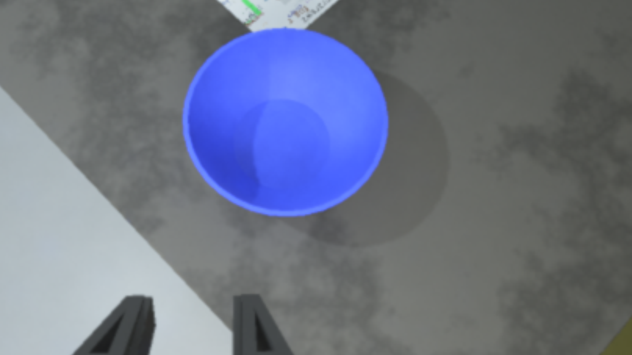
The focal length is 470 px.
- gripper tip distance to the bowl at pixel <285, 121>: 259 mm.
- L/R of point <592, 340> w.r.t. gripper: Right.
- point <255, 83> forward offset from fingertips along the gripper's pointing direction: 263 mm.
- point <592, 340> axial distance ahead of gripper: 146 mm.
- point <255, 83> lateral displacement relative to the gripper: Right by 21 mm.
